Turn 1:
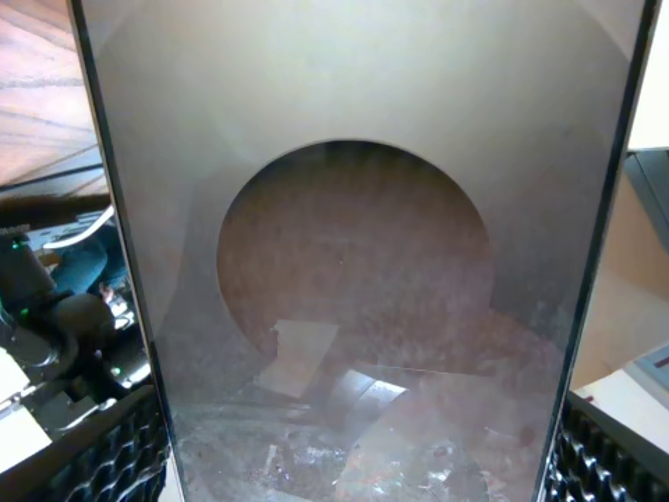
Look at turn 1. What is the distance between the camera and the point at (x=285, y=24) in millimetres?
64
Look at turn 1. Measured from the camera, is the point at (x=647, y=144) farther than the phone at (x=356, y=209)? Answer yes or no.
Yes.
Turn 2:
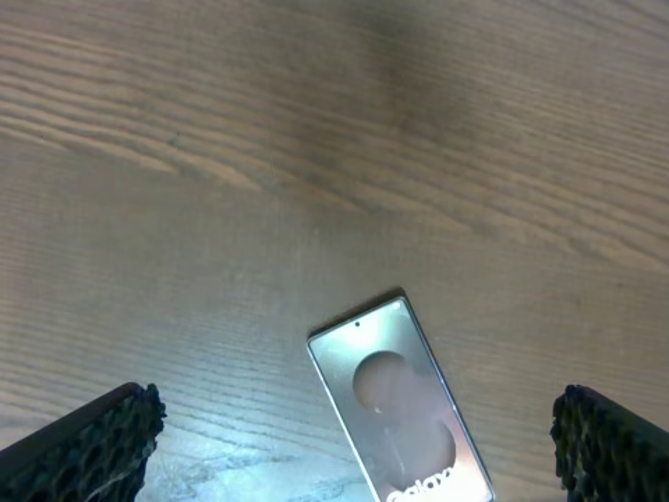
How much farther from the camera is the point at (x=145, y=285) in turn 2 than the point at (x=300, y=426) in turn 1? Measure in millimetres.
232
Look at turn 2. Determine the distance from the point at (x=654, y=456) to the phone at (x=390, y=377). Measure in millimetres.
270
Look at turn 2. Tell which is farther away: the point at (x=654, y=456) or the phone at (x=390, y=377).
phone at (x=390, y=377)
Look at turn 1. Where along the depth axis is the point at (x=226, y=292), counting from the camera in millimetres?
81
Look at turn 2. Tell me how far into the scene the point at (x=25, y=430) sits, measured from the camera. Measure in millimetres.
311
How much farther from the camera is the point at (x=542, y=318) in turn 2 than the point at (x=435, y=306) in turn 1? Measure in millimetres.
262
